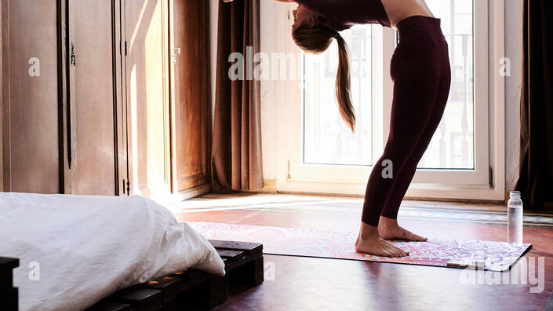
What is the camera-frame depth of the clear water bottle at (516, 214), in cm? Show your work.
Edges: (515, 190), (515, 244)
Physical size parallel to the image plane ≈ 28.1 cm
Size in pixels = 244 - 190 = 54 px
Focal length ≈ 830 px
Distance = focal length * physical size / size in pixels = 830 * 28.1 / 54 = 431.9 cm
